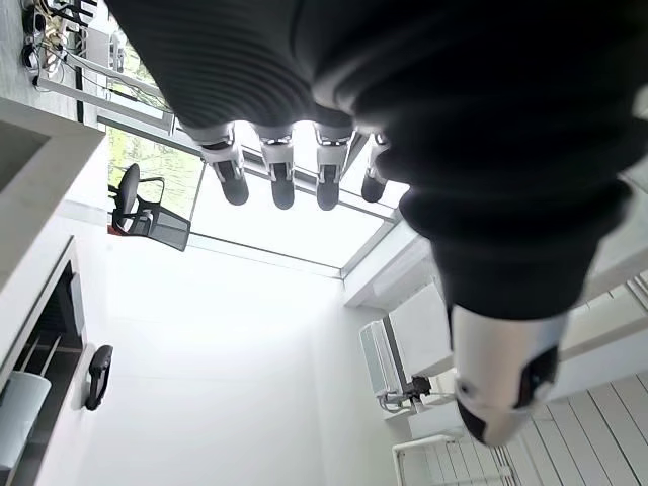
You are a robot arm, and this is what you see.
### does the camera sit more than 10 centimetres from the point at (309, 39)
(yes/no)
no

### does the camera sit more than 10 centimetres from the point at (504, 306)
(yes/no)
no

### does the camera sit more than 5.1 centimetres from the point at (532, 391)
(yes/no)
yes

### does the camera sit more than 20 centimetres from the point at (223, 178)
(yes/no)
no

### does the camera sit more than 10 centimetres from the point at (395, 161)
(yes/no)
no

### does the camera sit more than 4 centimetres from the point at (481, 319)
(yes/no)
yes

